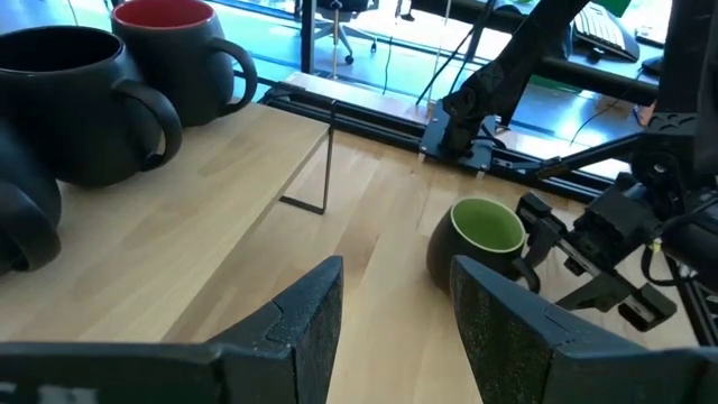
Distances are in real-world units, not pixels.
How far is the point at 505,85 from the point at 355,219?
11.62 inches

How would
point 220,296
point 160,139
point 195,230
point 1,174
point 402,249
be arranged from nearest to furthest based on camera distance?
point 1,174 < point 195,230 < point 160,139 < point 220,296 < point 402,249

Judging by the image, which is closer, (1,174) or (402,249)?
(1,174)

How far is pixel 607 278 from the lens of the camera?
0.365 m

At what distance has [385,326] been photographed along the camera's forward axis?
1.370 feet

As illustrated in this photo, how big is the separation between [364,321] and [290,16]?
9.953 feet

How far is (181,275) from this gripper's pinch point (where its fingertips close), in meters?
0.211

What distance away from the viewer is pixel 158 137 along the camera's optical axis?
0.316 m

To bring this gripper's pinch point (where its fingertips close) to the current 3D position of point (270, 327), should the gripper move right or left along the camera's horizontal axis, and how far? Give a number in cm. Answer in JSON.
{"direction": "left", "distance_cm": 2.6}

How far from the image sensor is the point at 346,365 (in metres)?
0.380

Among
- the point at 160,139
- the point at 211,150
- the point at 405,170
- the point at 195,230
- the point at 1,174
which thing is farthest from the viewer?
the point at 405,170

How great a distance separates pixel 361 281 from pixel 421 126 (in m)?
0.364

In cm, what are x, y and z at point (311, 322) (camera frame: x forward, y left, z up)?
(6.7, 0.9, -2.1)

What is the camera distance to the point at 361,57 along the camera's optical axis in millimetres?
3025

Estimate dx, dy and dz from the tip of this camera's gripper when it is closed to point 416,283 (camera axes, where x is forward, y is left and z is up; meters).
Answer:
(0.356, -0.060, -0.080)

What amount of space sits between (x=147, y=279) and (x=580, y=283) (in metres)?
0.521

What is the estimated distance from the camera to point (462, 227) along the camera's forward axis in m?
0.447

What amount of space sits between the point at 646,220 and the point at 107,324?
0.447 metres

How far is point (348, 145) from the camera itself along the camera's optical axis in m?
0.661

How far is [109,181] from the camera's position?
0.975 feet

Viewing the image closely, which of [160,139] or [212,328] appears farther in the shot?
[212,328]

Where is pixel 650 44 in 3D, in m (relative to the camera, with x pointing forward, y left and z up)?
(1.092, -0.875, 0.491)

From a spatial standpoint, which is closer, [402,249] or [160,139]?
[160,139]

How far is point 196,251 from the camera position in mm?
278

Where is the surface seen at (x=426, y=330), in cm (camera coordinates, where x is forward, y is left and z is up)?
(42.1, -7.5, -14.5)

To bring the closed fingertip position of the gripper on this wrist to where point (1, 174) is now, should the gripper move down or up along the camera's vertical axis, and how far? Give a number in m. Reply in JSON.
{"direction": "up", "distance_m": 0.036}

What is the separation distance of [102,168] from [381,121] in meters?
0.507
